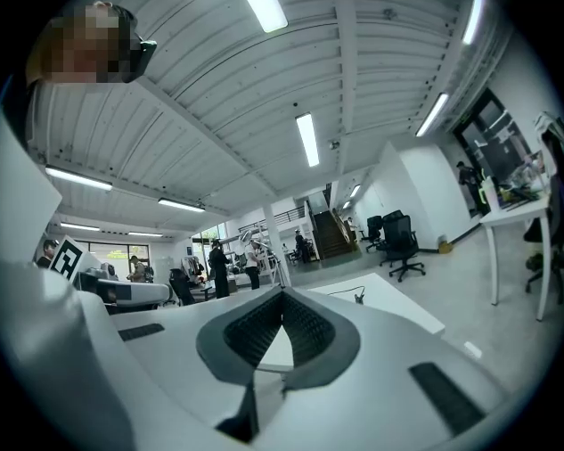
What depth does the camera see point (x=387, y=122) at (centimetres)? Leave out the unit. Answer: 193.1
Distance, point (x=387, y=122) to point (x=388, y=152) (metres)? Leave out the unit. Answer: 0.884
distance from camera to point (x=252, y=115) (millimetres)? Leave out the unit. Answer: 1551
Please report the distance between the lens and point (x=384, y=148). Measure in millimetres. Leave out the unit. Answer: 2656
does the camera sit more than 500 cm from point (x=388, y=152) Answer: No
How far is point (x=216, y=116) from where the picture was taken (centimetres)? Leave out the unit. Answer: 139.8
